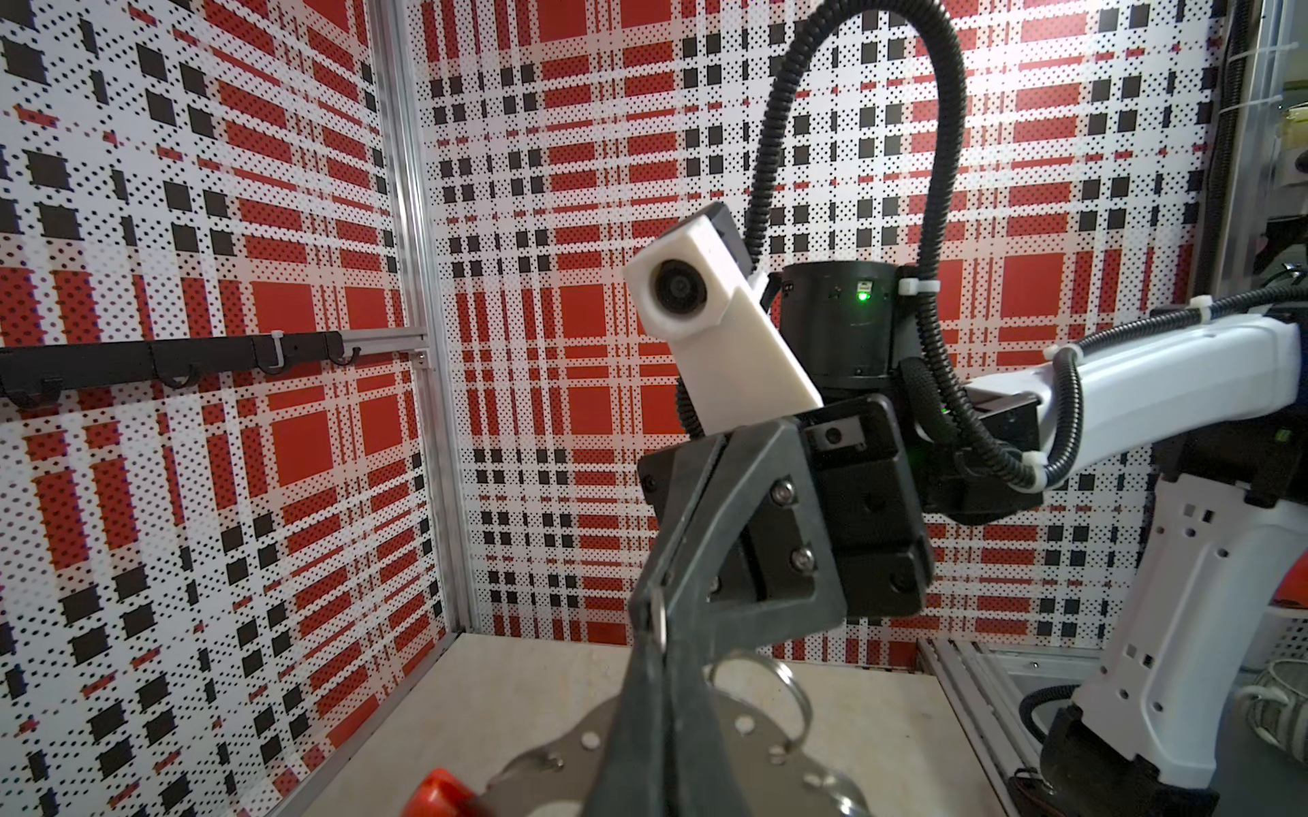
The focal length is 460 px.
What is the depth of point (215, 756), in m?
0.466
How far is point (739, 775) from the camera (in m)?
0.081
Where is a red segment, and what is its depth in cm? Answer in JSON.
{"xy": [302, 438], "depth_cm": 53.8}
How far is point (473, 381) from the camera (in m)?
0.731
